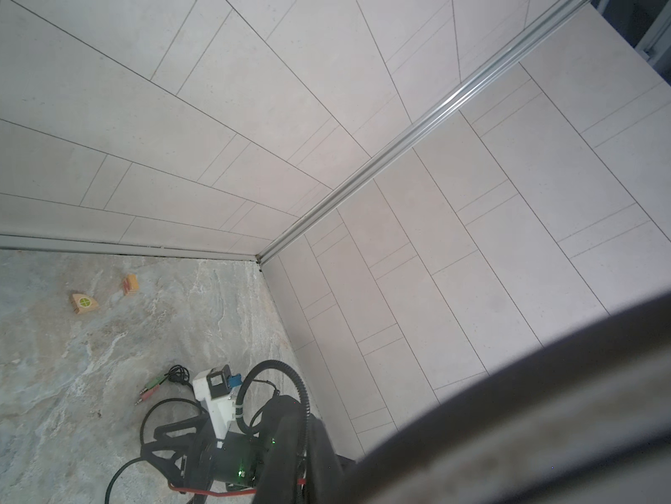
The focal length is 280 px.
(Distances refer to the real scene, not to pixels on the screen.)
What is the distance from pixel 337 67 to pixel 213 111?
0.220 meters

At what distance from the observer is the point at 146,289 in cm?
53.1

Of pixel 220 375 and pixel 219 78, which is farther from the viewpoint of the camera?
pixel 219 78

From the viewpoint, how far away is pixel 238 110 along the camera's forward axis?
0.459 m

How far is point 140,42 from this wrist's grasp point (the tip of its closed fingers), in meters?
0.420

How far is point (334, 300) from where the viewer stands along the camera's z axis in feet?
2.831

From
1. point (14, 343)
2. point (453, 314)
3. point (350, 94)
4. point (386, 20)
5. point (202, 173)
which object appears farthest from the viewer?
point (453, 314)

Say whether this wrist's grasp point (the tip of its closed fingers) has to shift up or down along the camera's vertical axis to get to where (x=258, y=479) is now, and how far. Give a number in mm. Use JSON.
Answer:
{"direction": "down", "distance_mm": 222}

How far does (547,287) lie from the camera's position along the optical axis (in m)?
0.664

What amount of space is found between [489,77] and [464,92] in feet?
0.170

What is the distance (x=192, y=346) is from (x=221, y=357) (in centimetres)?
7.3

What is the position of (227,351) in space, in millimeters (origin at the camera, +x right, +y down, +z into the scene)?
(-257, 221, 628)

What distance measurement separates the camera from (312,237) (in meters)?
0.904

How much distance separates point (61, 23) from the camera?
26.2 cm

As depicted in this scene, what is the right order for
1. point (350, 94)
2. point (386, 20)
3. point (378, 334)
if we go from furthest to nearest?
point (378, 334), point (350, 94), point (386, 20)

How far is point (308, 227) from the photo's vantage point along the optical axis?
0.906 meters

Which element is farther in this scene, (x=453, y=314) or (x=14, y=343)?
(x=453, y=314)

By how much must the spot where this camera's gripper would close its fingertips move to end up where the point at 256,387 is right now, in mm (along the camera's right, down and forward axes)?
(-178, 250, 553)

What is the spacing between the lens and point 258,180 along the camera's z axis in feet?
2.076

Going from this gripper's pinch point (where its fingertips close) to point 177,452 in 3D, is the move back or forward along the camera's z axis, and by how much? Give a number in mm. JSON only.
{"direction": "forward", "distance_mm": 241}

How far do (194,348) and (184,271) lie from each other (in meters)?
0.180

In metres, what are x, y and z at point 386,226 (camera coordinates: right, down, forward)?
(0.134, -0.063, 0.810)

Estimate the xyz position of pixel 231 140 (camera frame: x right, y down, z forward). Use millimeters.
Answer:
(-192, -188, 501)

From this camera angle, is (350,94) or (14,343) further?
(350,94)

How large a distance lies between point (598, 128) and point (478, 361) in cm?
50.5

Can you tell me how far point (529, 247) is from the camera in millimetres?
680

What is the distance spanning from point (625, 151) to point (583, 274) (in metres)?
0.227
